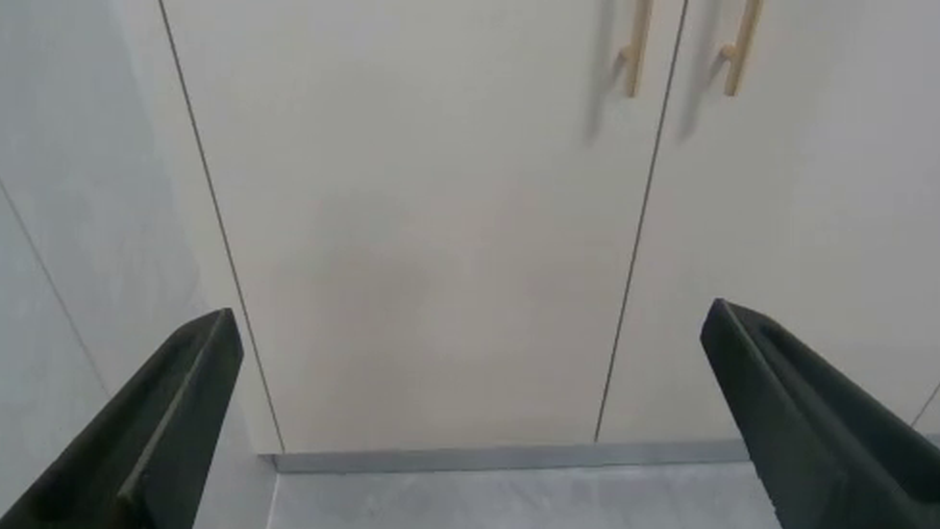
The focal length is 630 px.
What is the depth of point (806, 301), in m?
0.628
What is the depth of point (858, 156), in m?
0.530
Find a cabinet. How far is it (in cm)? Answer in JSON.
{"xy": [391, 229], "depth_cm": 55.4}
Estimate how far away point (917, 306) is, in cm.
64.3
